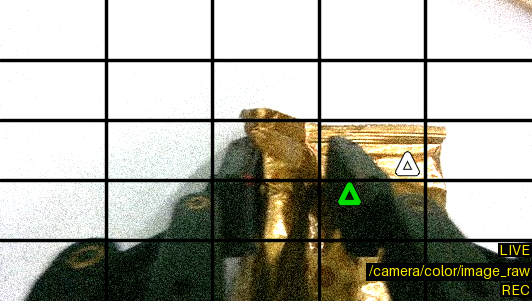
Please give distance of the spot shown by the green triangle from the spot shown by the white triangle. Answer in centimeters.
Estimated: 3.3 centimeters.
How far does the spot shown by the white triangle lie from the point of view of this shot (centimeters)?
About 9.2 centimeters from the camera.
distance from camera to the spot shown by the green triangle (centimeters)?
Looks like 7.2 centimeters.
